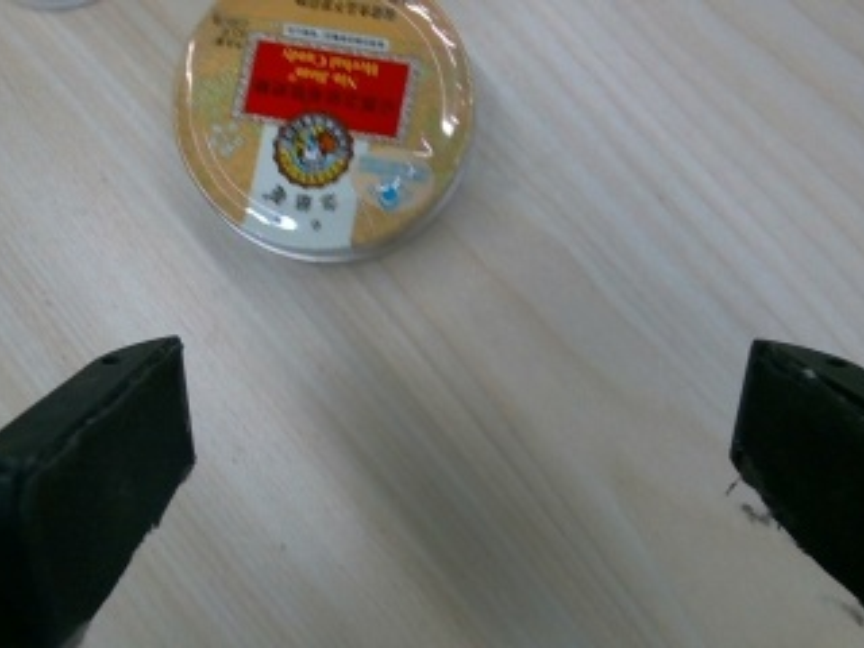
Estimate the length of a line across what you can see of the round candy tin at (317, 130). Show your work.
Real size: about 8.1 cm
Endpoints: (176, 130), (471, 130)
Size in the image = 471 - 176 = 295 px
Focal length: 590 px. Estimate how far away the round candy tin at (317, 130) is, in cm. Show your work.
Depth = focal length * real size / size in the image = 590 * 8.1 / 295 = 16.2 cm
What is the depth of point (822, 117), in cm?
14.9
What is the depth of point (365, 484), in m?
0.151
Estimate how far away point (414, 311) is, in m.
0.155
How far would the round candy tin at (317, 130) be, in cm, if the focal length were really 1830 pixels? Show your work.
Depth = focal length * real size / size in the image = 1830 * 8.1 / 295 = 50.2 cm
